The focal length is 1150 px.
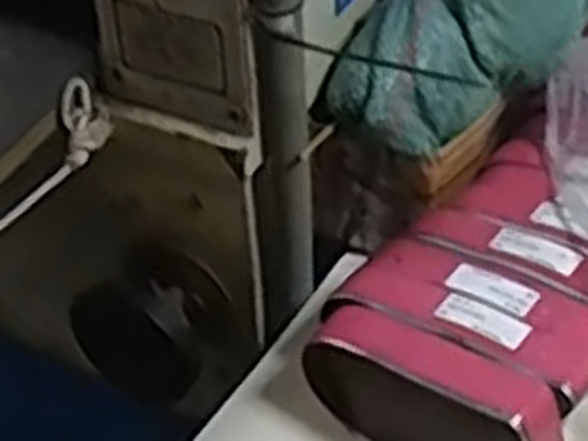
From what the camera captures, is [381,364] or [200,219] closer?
[381,364]

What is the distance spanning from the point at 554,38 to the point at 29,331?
50.1 cm

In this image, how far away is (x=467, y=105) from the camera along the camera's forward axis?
2.415 ft

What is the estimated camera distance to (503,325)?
0.640 m

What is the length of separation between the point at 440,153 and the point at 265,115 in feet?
0.411

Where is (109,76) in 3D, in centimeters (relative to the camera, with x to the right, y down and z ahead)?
(-11.7, -9.1, 71.7)

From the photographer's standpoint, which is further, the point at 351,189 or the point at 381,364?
the point at 351,189

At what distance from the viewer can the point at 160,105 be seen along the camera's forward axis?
2.294ft

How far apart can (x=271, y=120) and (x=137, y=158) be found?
0.128 metres

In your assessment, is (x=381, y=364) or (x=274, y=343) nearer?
(x=381, y=364)

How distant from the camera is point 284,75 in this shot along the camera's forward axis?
649mm

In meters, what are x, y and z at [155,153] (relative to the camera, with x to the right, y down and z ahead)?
(-0.091, -0.044, 0.749)

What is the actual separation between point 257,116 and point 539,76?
0.648 ft

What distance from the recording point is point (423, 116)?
716 millimetres

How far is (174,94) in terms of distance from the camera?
2.261 ft

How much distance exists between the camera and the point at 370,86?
0.698 metres

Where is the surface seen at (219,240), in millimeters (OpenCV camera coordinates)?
(-50, 13, 774)

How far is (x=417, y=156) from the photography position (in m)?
0.721

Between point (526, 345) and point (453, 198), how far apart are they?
0.157 meters

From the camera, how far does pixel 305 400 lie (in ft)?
2.325
